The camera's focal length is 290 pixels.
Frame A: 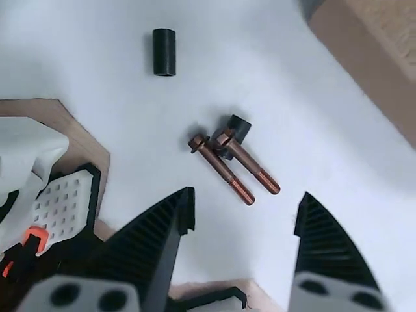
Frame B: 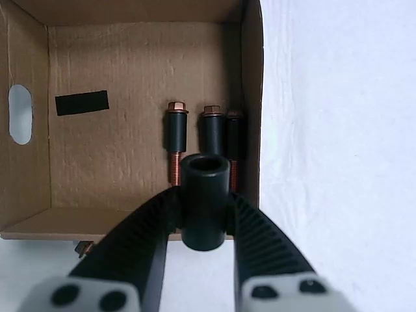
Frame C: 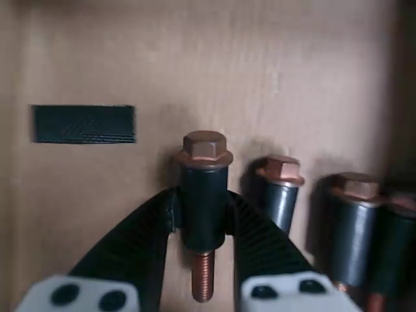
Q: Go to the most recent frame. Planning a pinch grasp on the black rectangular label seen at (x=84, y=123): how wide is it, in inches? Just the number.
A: 0.7
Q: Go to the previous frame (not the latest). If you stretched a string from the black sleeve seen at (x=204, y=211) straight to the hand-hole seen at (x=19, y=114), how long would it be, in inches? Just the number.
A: 9.4
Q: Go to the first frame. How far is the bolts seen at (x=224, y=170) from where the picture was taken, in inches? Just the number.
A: 9.1
